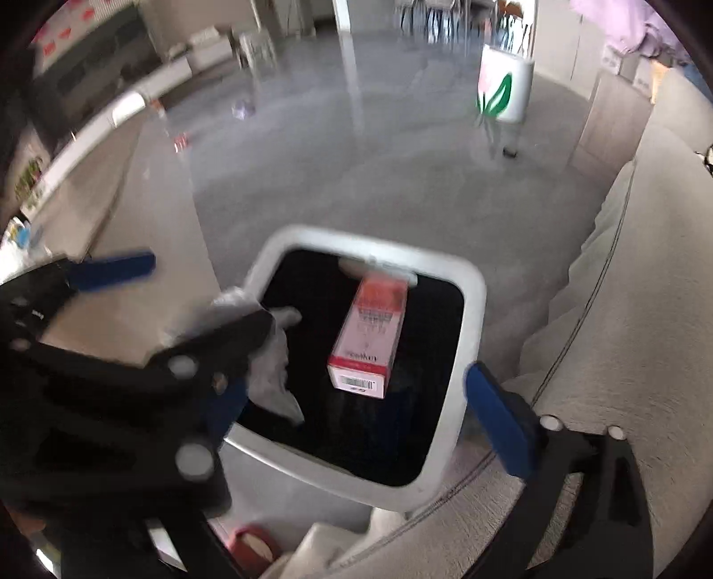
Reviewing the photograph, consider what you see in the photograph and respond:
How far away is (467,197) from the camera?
638mm

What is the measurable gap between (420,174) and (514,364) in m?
0.540

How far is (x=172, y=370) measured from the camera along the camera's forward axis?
0.194 feet

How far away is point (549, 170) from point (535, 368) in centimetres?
75.6

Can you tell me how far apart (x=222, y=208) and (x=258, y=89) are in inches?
47.06

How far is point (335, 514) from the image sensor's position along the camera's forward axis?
1.155ft

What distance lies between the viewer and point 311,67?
140.3 cm

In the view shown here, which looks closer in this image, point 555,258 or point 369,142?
point 555,258

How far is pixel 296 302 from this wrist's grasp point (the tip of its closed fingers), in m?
0.154

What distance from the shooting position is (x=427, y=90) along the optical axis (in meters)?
1.010

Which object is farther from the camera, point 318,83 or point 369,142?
point 318,83

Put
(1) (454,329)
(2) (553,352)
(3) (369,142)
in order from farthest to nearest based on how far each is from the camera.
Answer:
1. (3) (369,142)
2. (2) (553,352)
3. (1) (454,329)

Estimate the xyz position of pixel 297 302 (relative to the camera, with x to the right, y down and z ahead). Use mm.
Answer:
(-60, 10, 268)

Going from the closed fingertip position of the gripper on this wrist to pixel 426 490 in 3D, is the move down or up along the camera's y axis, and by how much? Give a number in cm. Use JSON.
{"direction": "down", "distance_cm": 9.6}

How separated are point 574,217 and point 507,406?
79.2 cm

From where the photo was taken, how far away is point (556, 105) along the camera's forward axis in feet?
3.111

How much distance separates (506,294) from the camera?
1.654 ft

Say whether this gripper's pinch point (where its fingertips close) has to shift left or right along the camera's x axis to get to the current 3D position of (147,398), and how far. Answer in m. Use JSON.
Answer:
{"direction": "left", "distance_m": 0.051}

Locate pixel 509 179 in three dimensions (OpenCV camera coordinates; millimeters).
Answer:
(441, -329, 661)

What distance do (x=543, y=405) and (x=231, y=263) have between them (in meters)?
0.663

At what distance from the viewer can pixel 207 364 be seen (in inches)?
2.63

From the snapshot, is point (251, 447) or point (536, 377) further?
point (536, 377)

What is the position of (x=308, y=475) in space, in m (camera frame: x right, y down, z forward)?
(-0.034, 0.125, 0.156)

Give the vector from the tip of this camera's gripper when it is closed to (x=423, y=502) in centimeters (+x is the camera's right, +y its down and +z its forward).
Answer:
(4.3, 10.5, 1.1)

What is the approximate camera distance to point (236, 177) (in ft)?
2.605

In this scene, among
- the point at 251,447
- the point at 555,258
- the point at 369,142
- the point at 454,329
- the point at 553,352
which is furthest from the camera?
the point at 369,142

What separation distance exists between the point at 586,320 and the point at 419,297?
0.658 feet
